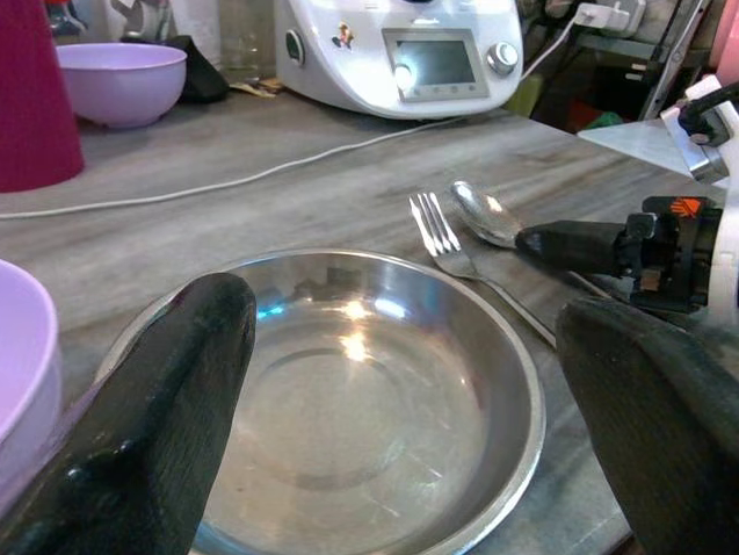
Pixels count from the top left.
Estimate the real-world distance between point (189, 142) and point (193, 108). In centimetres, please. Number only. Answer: 11.9
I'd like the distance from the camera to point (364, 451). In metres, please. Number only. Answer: 0.184
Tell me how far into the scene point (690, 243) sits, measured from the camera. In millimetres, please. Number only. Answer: 221
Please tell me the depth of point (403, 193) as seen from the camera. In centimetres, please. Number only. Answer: 38.9
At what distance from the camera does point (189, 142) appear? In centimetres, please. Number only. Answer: 45.6
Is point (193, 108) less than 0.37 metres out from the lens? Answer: nope
